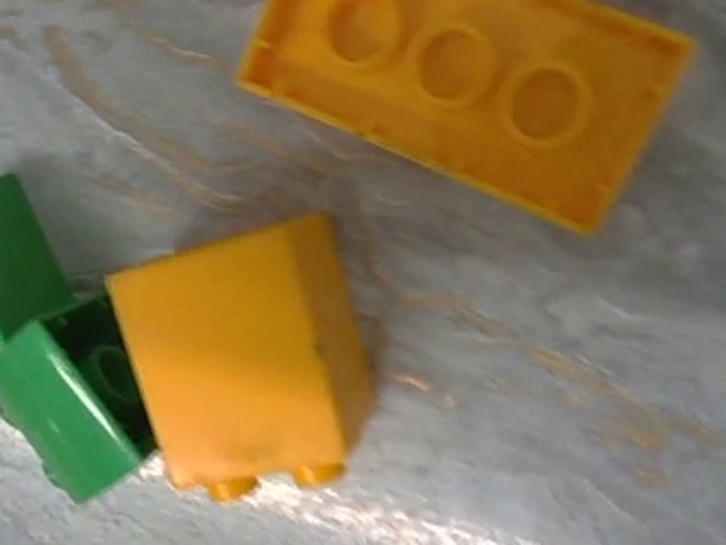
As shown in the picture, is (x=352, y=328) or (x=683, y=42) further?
(x=352, y=328)

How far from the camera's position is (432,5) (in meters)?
0.142

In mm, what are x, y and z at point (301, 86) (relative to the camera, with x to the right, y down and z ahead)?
(-11, -31, 147)

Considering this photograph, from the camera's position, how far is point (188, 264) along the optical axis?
133 millimetres

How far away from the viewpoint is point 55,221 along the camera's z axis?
0.169 meters

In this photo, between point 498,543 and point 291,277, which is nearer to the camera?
point 291,277

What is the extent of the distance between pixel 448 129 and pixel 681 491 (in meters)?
0.077

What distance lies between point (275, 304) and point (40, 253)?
63mm

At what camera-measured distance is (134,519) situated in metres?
0.177

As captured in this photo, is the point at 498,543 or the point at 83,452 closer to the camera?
the point at 83,452

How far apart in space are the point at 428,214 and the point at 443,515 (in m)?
0.058

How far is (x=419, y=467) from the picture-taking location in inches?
6.48

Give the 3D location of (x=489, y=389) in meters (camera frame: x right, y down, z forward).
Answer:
(0.023, 0.022, 0.160)

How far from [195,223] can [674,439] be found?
0.315 ft

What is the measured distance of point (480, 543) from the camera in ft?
0.542

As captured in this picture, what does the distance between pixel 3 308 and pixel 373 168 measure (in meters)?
0.071

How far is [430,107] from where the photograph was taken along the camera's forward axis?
0.143 meters

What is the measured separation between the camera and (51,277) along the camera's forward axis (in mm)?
166

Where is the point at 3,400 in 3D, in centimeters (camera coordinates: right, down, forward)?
(-6.4, 2.3, 14.4)

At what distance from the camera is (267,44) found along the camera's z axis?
0.475ft
